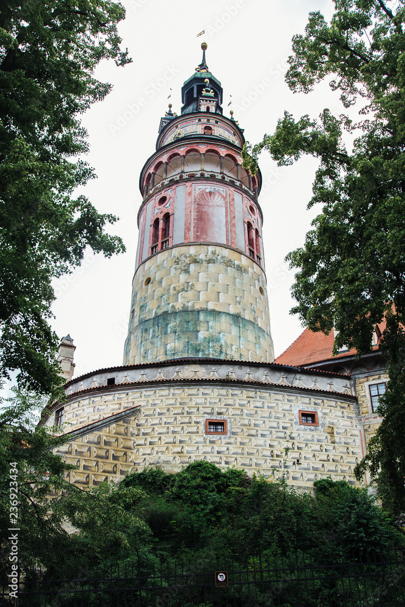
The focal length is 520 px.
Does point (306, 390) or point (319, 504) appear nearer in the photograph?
point (319, 504)

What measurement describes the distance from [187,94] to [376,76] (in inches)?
877

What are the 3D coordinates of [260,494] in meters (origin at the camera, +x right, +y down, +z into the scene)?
(1.35, 4.41, 11.96)

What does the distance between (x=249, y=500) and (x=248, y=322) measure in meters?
8.60

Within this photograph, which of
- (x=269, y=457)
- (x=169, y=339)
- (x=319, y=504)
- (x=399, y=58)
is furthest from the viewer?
(x=169, y=339)

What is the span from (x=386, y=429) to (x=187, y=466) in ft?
20.7

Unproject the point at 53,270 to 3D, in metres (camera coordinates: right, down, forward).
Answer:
(-3.45, -0.77, 12.02)

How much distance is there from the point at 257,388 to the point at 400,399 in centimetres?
679

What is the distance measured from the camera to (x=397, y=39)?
10.6 meters

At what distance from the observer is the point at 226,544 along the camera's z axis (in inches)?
410

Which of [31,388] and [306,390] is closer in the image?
[31,388]

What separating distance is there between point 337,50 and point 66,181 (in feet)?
23.0

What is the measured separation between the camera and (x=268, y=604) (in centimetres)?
782

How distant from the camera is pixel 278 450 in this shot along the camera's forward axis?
1455 cm

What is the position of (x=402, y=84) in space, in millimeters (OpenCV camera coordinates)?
(3922, -4309, 10172)

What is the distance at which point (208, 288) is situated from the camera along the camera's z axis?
19766mm

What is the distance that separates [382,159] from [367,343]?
3.69m

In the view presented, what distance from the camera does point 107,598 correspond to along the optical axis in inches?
316

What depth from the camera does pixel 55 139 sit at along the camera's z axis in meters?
10.6

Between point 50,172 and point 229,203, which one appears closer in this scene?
point 50,172

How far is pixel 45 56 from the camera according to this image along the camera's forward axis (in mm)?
9758

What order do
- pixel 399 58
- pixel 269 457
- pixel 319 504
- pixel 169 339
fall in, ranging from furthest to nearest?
pixel 169 339, pixel 269 457, pixel 319 504, pixel 399 58

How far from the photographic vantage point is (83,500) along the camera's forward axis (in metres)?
7.79
